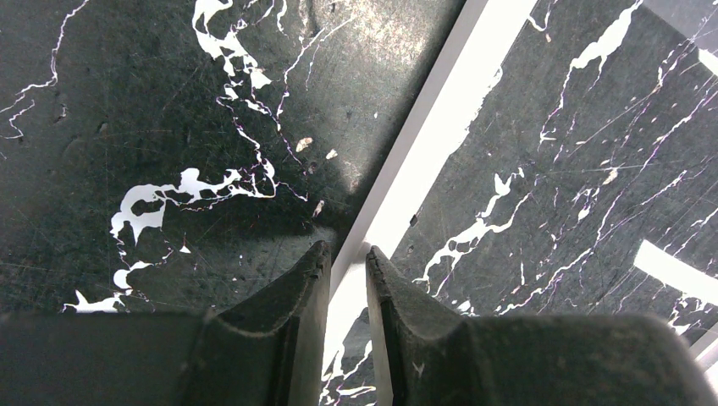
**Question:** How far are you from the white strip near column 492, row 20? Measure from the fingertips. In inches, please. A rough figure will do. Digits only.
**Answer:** 4

